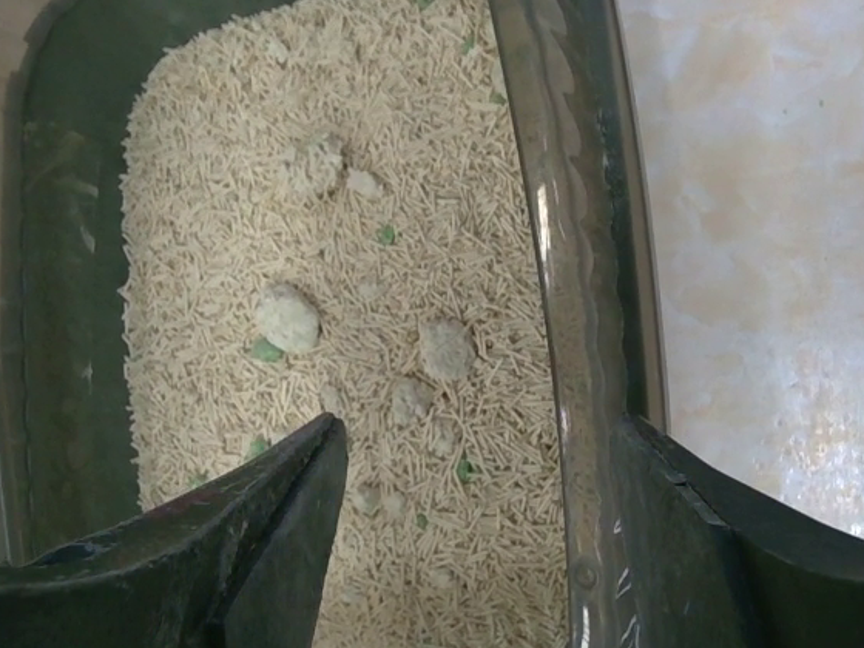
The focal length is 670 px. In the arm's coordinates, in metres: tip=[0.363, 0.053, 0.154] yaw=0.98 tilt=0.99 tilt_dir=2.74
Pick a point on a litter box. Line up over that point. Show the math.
Litter box: at (50, 33)
Going straight down, the gripper lands at: (575, 413)
Offset right in the image: about -0.190 m
Offset up in the image: about 0.147 m
Image right, in the arm's axes = (cos(yaw), sin(yaw)) = (cos(0.98), sin(0.98)) = (0.557, 0.830)
Image up, in the arm's axes = (-sin(yaw), cos(yaw)) = (-0.830, 0.557)
Move = offset right * image right + offset up * image up = -0.190 * (0.557, 0.830) + 0.147 * (-0.830, 0.557) = (-0.228, -0.076) m
Target = tip + move = (0.363, 0.053) + (-0.228, -0.076) = (0.135, -0.023) m
Distance to move = sqrt((-0.228)^2 + (-0.076)^2) = 0.240 m
Lined up to begin with (within 0.02 m)? 0.240 >= 0.02, so no
